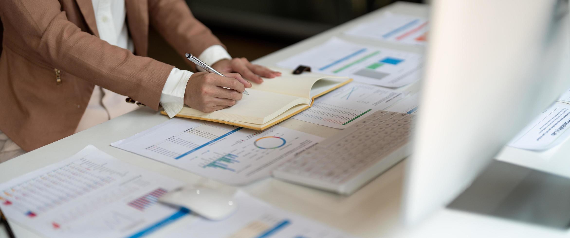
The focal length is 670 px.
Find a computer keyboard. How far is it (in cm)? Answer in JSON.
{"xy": [352, 154], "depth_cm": 90.3}
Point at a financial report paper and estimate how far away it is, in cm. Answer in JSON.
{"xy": [219, 148], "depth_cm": 97.0}
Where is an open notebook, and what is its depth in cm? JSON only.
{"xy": [271, 99], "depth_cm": 109.1}
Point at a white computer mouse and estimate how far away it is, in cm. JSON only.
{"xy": [203, 201], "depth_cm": 81.5}
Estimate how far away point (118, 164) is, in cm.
94.0
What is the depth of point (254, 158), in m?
0.94
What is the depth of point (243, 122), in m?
1.02
